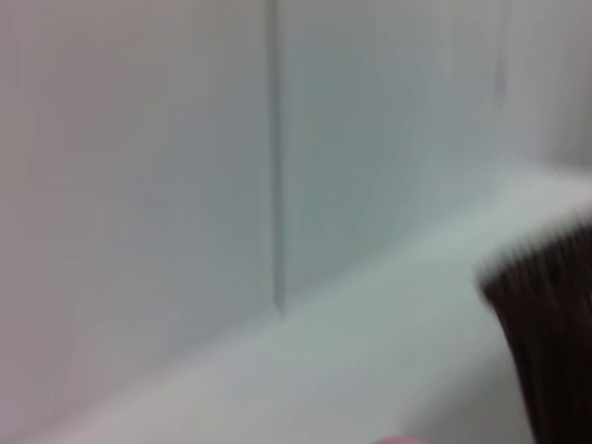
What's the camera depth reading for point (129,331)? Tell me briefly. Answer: Maybe 45.3 centimetres.
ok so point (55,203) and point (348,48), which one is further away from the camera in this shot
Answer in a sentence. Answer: Point (348,48) is farther.
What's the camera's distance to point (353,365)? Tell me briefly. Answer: Looks like 48.5 centimetres.
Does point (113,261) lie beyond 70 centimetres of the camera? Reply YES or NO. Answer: NO.
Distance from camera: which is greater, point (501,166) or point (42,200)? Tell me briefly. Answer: Probably point (501,166).
